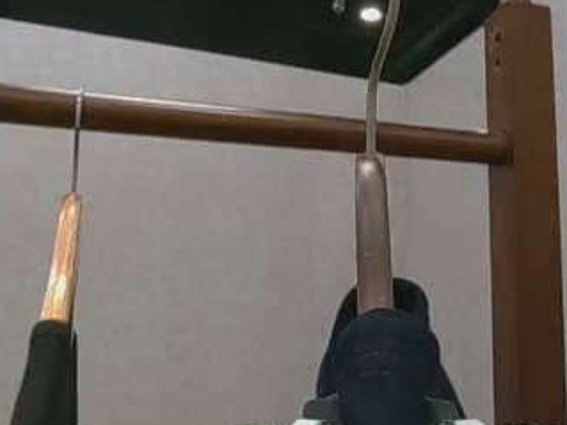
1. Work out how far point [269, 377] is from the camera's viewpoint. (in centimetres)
In camera coordinates, point [269, 377] has a depth of 114.9 centimetres.
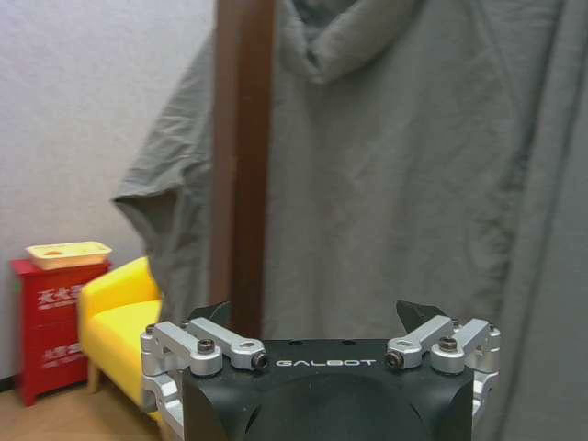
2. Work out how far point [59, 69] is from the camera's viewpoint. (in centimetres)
In camera coordinates, point [59, 69] has a depth of 151.1 centimetres.
